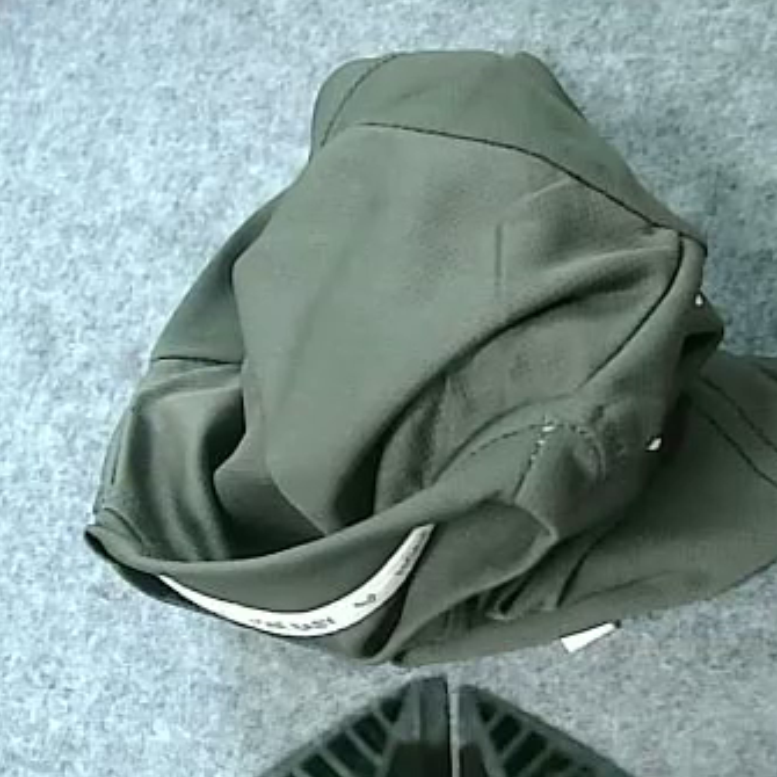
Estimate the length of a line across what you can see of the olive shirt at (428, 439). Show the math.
Real size ≈ 13.0 cm
Edge pixels: (232, 620), (673, 216)
Apparent size = √((673 − 232)² + (620 − 216)²) = 598 px
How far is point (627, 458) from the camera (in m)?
0.190
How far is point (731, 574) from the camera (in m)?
0.236
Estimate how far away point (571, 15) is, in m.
0.303
